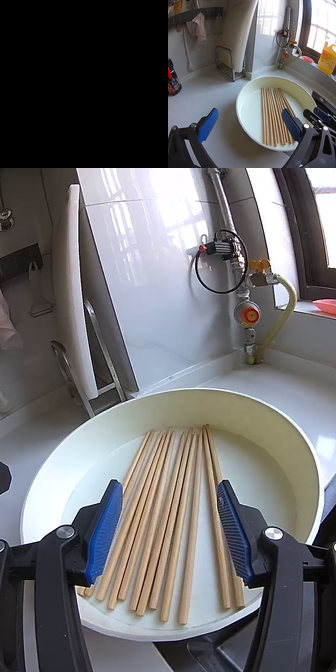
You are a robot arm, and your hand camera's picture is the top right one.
From where the picture was taken, the basin at (294, 83) is about 31.3 cm away.
The estimated distance from point (265, 116) to the basin at (294, 83) is 19.2 cm.
Going straight from point (274, 71) to point (205, 121) covers 54.2 cm.
The camera sees point (265, 116) at a depth of 24.0 cm.
